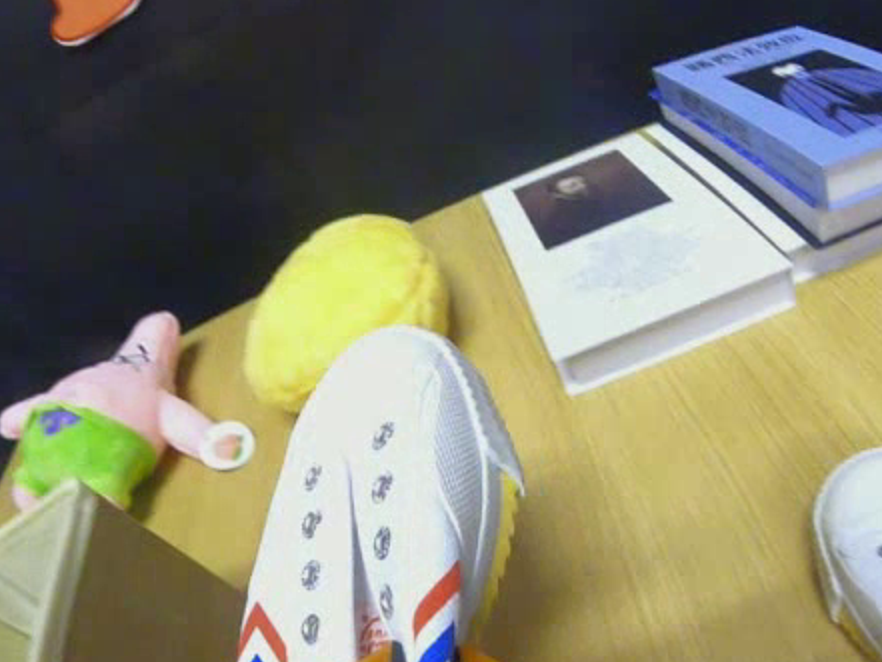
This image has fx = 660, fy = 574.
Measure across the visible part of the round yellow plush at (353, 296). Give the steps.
Real size ≈ 15.9 cm
Opposite edges: (245, 353), (433, 255)
Size in pixels = √((433 − 245)² + (353 − 255)²) = 212 px
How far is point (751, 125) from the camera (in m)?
0.379
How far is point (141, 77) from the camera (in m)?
0.647
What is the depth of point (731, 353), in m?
0.383
